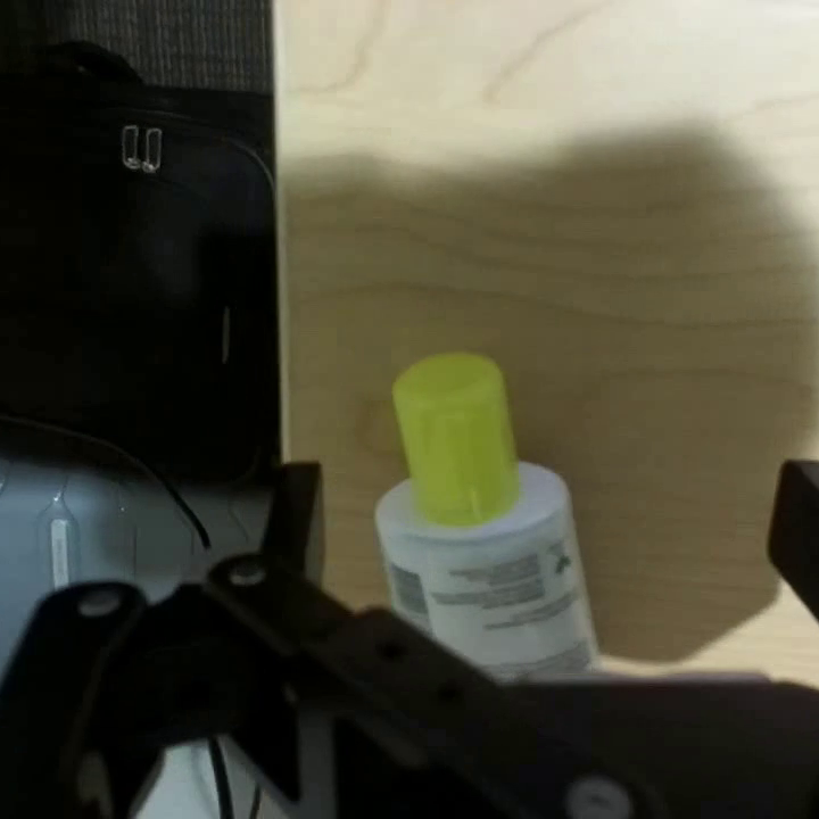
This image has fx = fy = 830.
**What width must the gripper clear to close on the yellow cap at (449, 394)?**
2.1 cm

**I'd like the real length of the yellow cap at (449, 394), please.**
3.4 cm

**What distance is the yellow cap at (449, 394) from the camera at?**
15.6 cm

